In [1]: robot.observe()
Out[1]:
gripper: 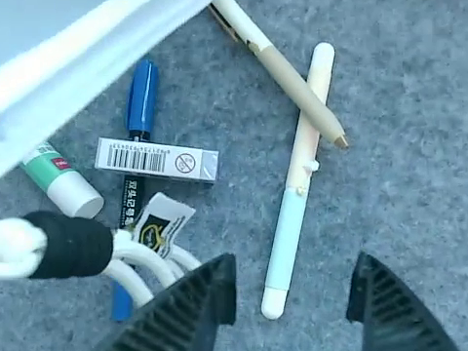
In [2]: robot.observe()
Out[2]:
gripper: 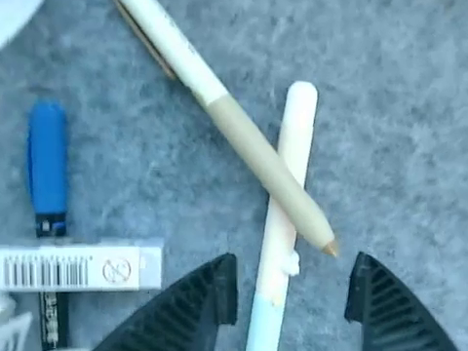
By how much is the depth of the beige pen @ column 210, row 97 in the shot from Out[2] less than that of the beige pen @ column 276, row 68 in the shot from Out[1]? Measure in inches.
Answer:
2.6 inches
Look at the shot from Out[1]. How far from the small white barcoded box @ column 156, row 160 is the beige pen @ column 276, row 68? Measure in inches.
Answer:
Approximately 3.0 inches
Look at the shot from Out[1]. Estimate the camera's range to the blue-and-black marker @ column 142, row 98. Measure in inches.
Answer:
Approximately 9.7 inches
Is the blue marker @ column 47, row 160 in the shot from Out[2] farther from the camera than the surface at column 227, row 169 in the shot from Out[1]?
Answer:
No
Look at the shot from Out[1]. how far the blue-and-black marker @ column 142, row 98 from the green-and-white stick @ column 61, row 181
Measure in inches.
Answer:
Approximately 2.4 inches
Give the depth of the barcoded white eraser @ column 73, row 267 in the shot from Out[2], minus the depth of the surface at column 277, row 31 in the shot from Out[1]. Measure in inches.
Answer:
-3.2 inches
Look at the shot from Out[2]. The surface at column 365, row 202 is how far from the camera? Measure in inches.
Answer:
Approximately 6.5 inches
